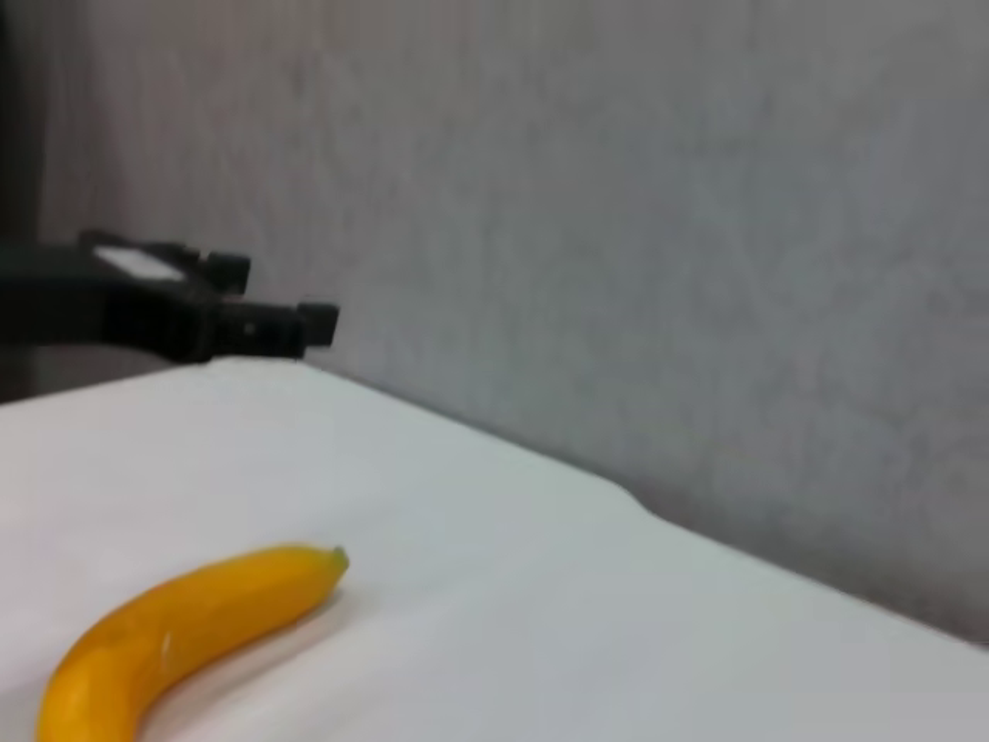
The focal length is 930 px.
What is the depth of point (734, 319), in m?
0.589
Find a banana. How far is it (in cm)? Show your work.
Pixel: (169, 626)
Edges: (150, 588), (205, 665)
Apparent size = √((205 - 150)² + (665 - 588)²) = 95 px
Physical size ≈ 4.2 cm
Depth = focal length · physical size / apparent size = 930 · 4.2 / 95 = 41.1 cm
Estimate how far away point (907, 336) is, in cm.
52.5
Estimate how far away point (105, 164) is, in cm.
102.3
